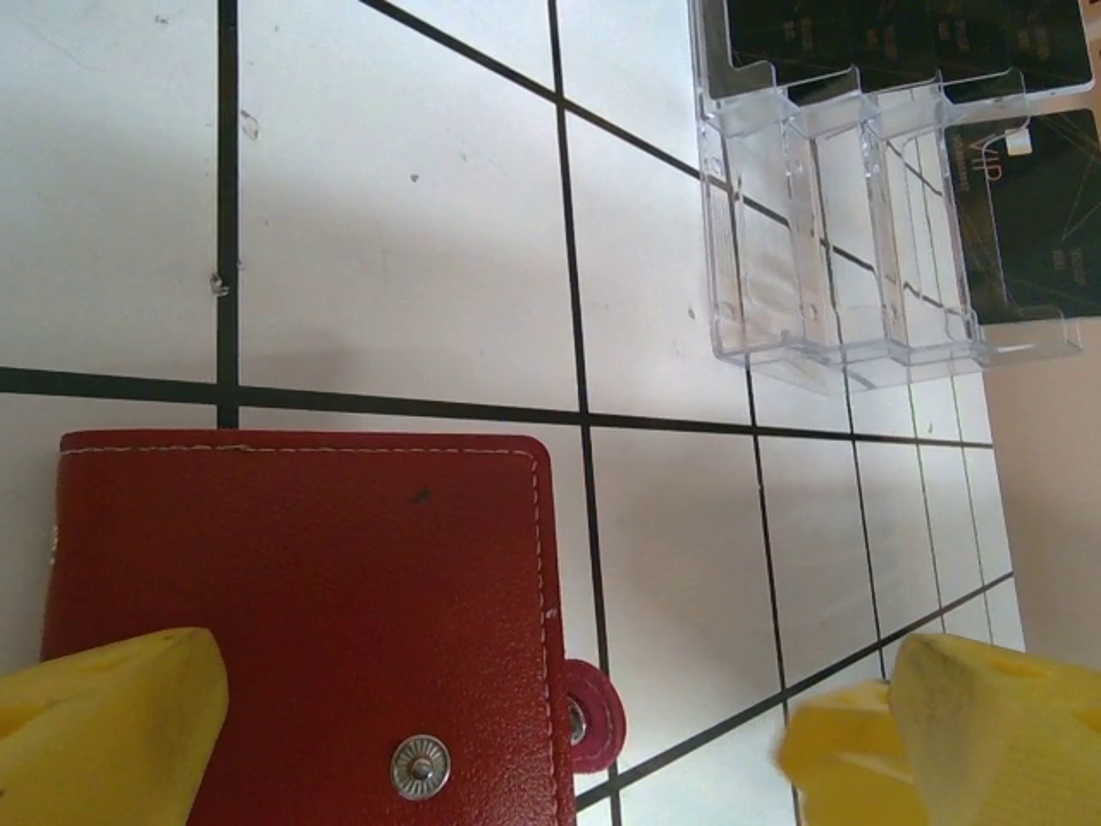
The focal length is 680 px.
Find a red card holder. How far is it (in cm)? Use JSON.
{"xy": [369, 575], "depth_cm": 10.3}
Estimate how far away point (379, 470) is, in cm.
10.6
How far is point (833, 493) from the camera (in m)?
0.310
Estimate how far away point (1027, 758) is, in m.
0.069
